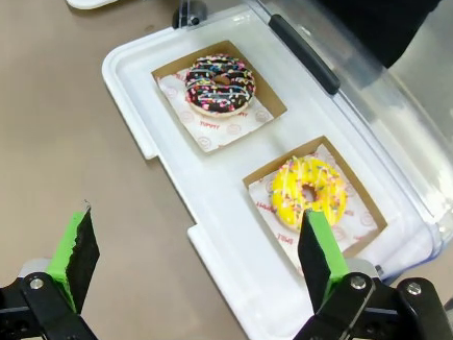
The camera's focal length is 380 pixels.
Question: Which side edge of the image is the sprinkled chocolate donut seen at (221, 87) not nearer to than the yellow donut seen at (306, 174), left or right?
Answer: right

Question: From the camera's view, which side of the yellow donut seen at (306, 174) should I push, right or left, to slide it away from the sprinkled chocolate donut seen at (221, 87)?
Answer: left

